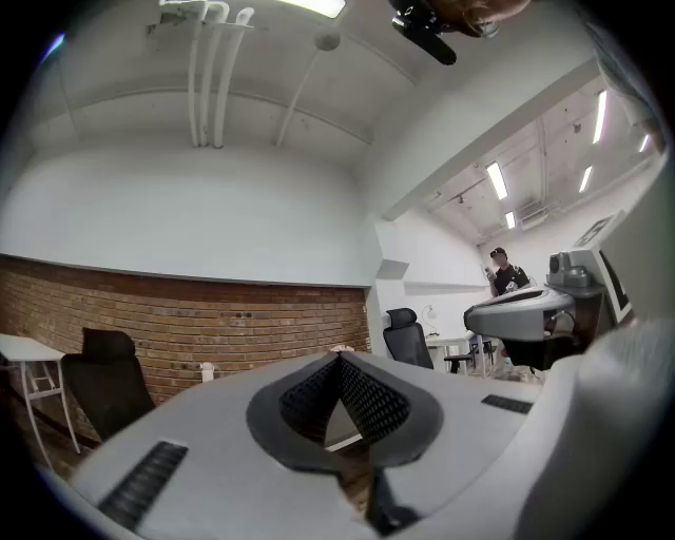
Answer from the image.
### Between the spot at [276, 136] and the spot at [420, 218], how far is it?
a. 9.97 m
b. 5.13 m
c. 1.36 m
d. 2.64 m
d.

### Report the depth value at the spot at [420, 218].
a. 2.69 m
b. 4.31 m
a.

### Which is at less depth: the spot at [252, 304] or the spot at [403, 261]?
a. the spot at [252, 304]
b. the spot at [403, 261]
a.

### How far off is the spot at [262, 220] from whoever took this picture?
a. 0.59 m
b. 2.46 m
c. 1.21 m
c.

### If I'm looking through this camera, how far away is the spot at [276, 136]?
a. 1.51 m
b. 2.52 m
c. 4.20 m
a.

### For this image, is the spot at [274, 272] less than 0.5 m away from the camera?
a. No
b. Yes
a.

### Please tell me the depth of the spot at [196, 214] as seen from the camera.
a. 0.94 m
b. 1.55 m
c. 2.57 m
a.

